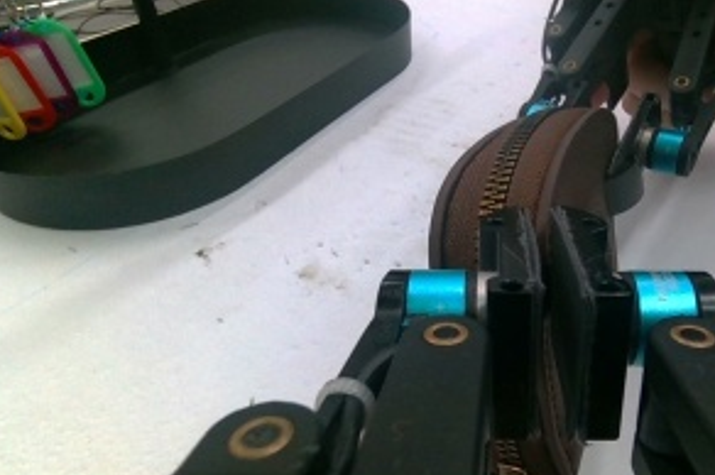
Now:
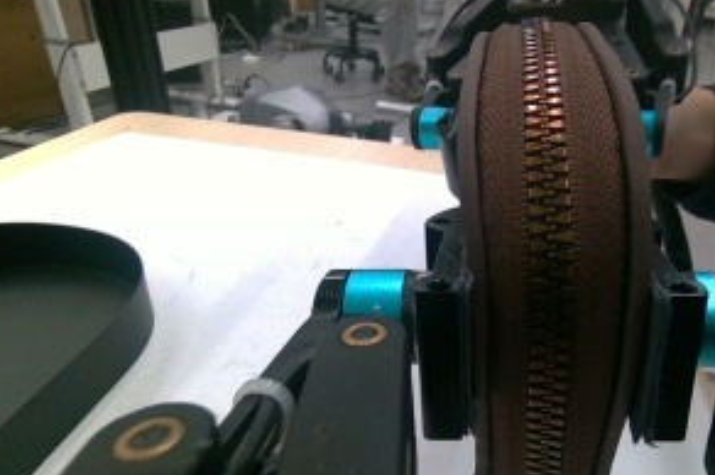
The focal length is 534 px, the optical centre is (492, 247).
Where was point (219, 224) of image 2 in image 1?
[455, 9]
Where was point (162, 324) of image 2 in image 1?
[416, 59]
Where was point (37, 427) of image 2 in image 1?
[354, 81]
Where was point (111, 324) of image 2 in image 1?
[392, 36]
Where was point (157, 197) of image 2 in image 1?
out of view
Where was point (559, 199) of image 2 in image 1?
moved
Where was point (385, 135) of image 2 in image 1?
hidden
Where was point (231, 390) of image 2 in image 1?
[459, 96]
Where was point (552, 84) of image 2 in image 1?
moved
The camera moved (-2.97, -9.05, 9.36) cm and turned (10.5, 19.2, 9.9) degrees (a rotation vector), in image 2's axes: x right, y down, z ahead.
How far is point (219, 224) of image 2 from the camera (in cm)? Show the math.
In image 1: (455, 9)
Lens distortion: small
Without the rotation = (455, 9) rotated by (-10.5, -19.2, -9.9) degrees = (238, 128)
Disparity in y = 128 − 224 = -96 px
Pixels from centre = 128 − 247 = -119 px
Depth = (focal length × move down − pixels from centre × move ahead) / disparity = (534 × (-9.05) − (-119) × 9.36) / (-96) = (-4832.7 − (-1113.84)) / (-96) = -3718.86 / (-96) = 38.7 cm
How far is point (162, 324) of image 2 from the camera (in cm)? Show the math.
In image 1: (416, 59)
Lens distortion: small
Without the rotation = (416, 59) rotated by (-10.5, -19.2, -9.9) degrees = (199, 181)
Disparity in y = 181 − 324 = -143 px
Pixels from centre = 181 − 247 = -66 px
Depth = (focal length × move down − pixels from centre × move ahead) / disparity = (534 × (-9.05) − (-66) × 9.36) / (-143) = (-4832.7 − (-617.76)) / (-143) = -4214.94 / (-143) = 29.5 cm
